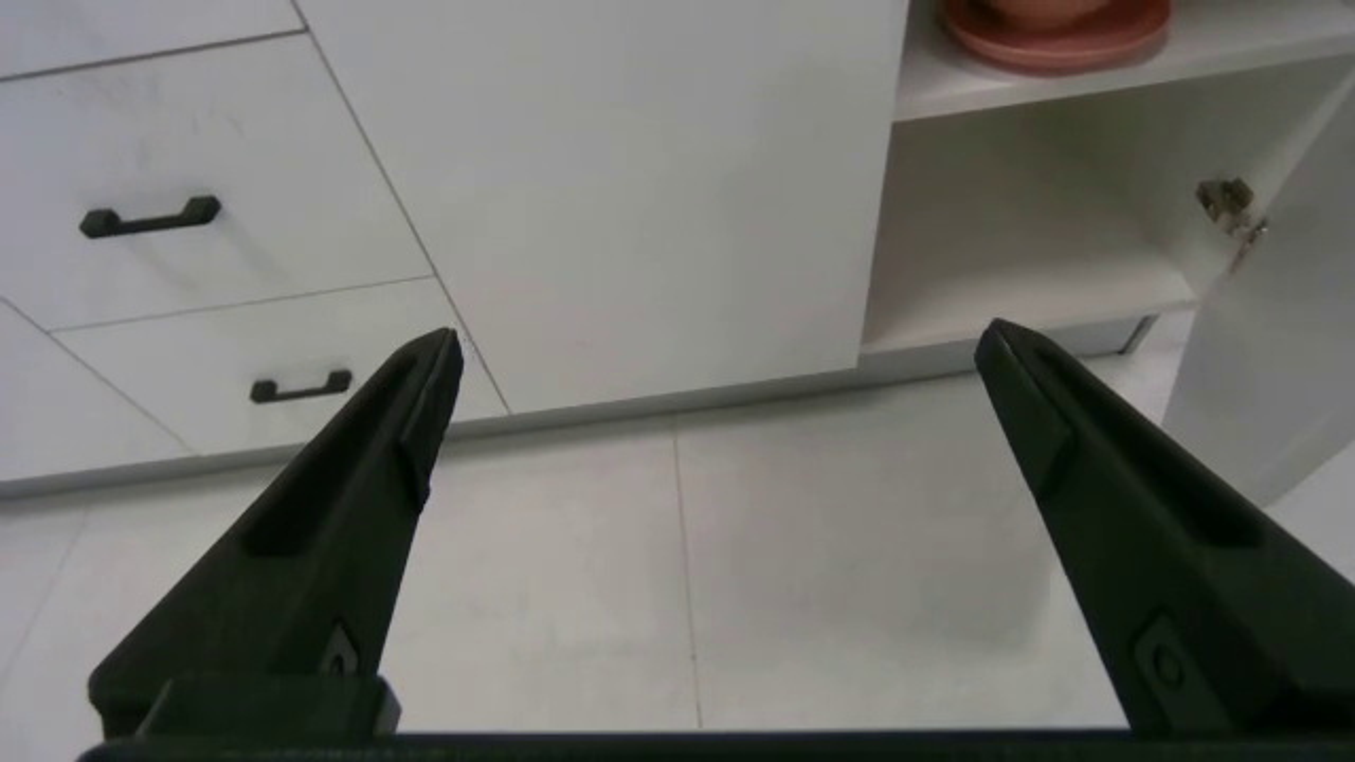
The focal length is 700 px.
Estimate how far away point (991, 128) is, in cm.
99.3
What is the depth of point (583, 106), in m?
0.494
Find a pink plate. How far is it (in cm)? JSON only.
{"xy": [1123, 30], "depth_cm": 55.1}
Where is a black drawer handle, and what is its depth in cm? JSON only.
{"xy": [100, 225], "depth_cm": 53.0}
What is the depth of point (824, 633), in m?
0.705
